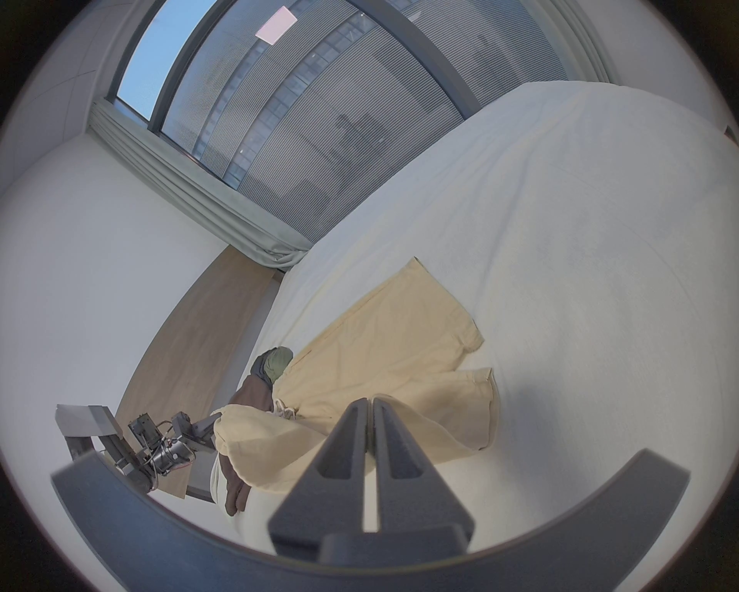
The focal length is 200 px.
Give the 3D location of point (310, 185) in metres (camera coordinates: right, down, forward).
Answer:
(-0.376, -0.712, 1.154)

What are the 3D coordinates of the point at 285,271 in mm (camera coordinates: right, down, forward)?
(-624, -190, 1428)

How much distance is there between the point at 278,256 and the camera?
4.306 feet

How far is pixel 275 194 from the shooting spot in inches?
46.42

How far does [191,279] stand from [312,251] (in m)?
0.767

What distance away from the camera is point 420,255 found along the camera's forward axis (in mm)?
378

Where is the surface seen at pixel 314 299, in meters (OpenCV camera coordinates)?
(-0.187, 0.011, 0.674)

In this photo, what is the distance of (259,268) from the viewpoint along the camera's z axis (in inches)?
50.89

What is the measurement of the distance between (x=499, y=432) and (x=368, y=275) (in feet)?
1.328

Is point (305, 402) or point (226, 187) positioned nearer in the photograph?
point (305, 402)

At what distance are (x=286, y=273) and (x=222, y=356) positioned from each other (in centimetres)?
69.6

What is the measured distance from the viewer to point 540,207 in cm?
22.0

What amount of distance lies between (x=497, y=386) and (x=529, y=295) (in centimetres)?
10.5

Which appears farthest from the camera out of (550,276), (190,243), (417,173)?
(190,243)

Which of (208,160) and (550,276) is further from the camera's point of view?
(208,160)

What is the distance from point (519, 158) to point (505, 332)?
15.22 inches

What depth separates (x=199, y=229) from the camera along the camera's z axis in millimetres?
1099

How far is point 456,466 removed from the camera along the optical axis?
0.148 m

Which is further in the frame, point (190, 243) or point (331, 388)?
point (190, 243)

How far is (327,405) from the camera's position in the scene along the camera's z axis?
286mm

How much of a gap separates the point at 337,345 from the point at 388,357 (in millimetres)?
149

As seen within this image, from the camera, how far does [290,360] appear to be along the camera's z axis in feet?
1.777

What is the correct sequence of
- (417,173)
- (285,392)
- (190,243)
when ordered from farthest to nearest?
(190,243), (417,173), (285,392)
